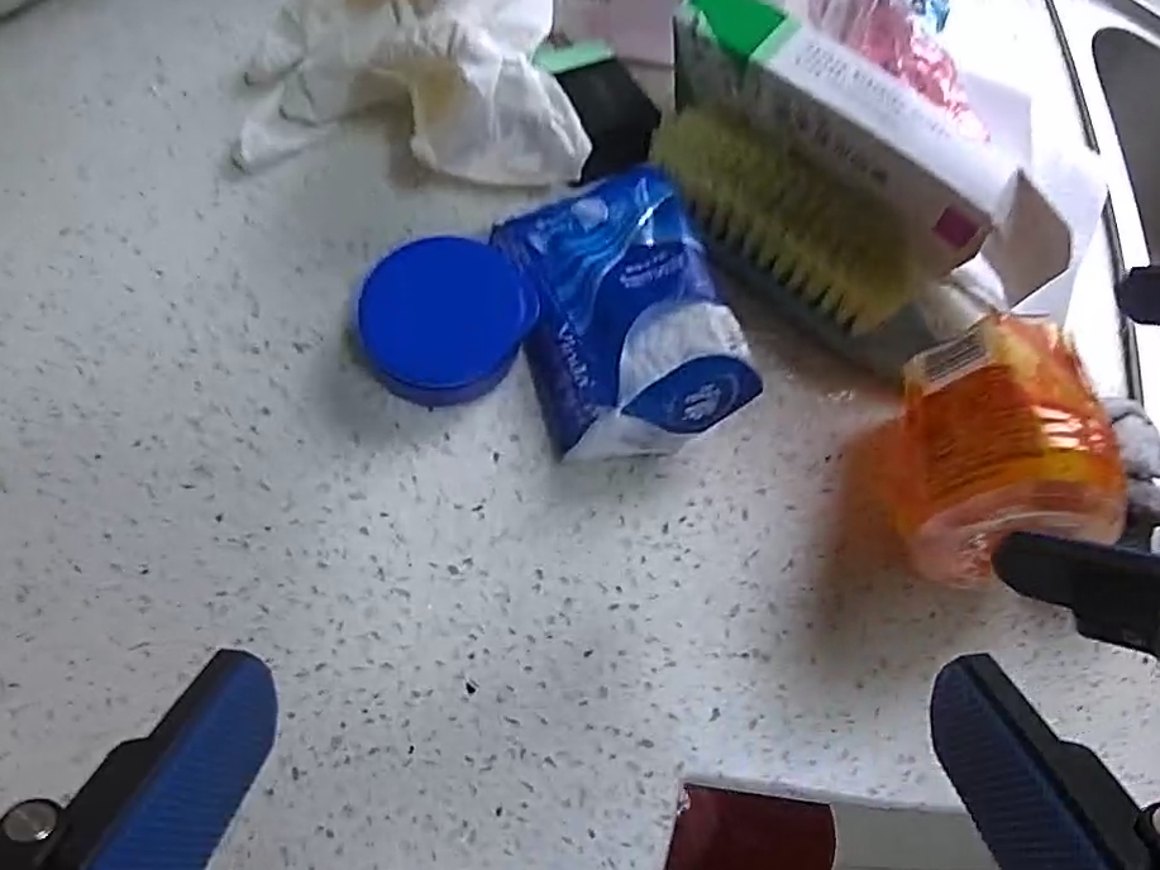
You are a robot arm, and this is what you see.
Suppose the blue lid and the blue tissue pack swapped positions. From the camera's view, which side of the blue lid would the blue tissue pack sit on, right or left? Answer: Left.
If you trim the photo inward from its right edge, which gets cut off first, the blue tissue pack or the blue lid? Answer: The blue tissue pack.
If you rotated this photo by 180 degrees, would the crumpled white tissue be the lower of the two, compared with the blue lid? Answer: Yes.
